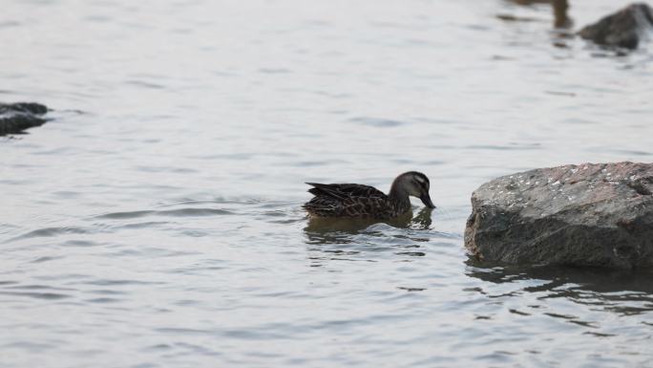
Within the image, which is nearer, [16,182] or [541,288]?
[541,288]

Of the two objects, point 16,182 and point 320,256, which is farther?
point 16,182

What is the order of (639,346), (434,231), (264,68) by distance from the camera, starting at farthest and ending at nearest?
(264,68) → (434,231) → (639,346)

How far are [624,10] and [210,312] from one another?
1599cm

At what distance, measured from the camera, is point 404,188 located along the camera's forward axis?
38.5ft

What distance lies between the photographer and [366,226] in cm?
1120

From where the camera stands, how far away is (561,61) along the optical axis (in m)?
20.2

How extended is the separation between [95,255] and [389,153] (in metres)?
5.37

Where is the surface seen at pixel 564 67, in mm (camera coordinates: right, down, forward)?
(4099, -2004, 19672)

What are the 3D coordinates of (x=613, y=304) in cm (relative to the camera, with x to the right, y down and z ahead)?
(213, 89, 848)

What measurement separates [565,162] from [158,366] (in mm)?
7431

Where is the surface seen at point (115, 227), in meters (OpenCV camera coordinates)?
(-1.92, 0.40, 10.38)

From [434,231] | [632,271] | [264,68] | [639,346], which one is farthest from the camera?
[264,68]

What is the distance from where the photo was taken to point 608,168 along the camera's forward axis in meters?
9.73

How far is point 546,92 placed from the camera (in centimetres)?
1761

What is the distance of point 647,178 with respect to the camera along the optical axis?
9445mm

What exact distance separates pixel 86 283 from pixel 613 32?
1544 cm

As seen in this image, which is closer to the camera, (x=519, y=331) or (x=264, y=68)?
(x=519, y=331)

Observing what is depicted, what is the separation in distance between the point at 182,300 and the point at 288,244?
1.93 m

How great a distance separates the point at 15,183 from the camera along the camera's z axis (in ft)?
38.8

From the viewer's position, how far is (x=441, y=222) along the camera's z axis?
1132 cm

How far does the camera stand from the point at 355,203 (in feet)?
36.3

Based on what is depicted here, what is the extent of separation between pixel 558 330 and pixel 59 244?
4.33 m
